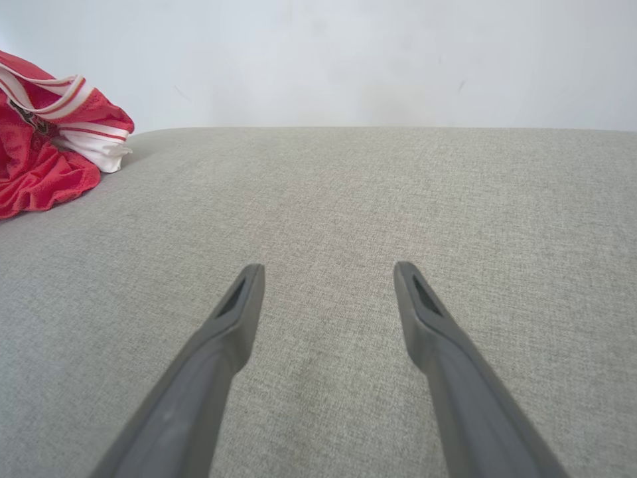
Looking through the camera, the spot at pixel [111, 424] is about 6.0 in away.
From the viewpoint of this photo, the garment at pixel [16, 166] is 13.6 in away.
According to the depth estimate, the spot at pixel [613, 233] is 6.5 in from the camera.
